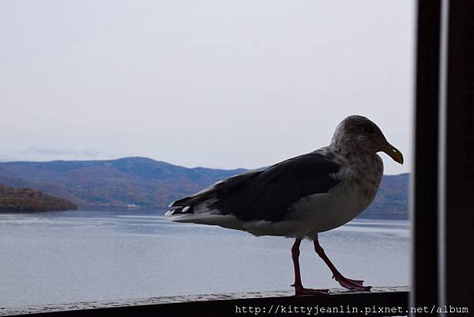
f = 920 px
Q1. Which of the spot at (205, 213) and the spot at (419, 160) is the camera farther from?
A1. The spot at (205, 213)

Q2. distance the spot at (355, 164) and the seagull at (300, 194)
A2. 14 centimeters

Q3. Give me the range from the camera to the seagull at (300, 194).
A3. 214 centimeters

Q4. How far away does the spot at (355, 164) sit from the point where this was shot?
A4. 212 centimeters

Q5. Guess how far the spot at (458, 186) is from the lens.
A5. 137 centimeters

